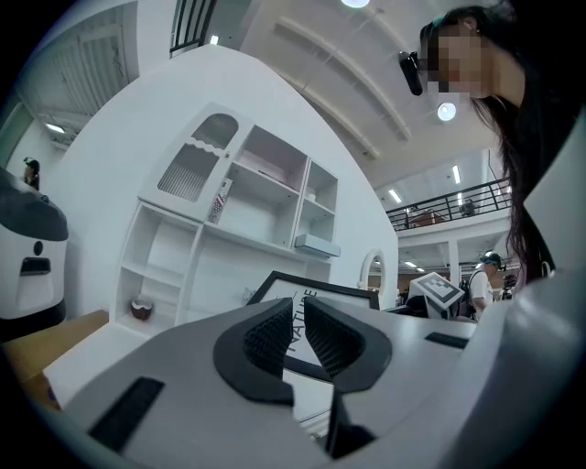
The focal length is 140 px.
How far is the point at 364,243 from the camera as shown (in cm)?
153.4

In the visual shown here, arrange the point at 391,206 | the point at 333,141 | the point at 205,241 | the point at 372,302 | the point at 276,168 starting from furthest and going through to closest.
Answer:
the point at 391,206 → the point at 333,141 → the point at 276,168 → the point at 205,241 → the point at 372,302

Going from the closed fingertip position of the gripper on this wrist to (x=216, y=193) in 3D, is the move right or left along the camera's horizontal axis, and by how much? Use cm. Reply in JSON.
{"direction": "left", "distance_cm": 35.1}

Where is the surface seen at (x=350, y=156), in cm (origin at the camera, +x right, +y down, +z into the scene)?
(80.4, -112.0, 179.0)

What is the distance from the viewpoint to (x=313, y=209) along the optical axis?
89.3 cm

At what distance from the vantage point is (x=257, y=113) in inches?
40.30

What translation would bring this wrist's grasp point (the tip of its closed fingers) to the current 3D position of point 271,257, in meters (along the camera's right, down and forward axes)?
(-0.162, 0.111, 0.779)

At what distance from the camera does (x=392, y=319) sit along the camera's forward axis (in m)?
0.063

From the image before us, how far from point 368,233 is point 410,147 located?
554.0 cm

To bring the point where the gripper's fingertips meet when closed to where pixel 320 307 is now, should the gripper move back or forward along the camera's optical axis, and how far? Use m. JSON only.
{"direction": "back", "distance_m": 0.020}

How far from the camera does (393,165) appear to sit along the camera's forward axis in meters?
4.778

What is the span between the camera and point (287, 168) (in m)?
1.014

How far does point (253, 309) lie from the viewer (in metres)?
0.085

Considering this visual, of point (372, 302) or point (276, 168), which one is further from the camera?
point (276, 168)

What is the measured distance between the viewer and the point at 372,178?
17.954ft

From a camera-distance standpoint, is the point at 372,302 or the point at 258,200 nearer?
the point at 372,302

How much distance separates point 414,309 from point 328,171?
3.259 ft

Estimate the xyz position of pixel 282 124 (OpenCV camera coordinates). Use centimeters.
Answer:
(-12.5, -108.0, 116.2)

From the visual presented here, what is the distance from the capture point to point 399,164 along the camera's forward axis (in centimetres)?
459.1

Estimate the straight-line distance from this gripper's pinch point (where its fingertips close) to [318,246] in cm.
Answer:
56.8

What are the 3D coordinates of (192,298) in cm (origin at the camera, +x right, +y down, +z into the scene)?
(-54.2, 34.7, 59.5)

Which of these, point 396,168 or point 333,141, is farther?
point 396,168

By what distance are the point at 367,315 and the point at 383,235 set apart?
2.207 m

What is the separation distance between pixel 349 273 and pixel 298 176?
1.009 meters

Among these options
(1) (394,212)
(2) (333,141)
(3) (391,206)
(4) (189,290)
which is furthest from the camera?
(3) (391,206)

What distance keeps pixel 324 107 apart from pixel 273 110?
415.8cm

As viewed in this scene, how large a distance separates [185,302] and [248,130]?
931mm
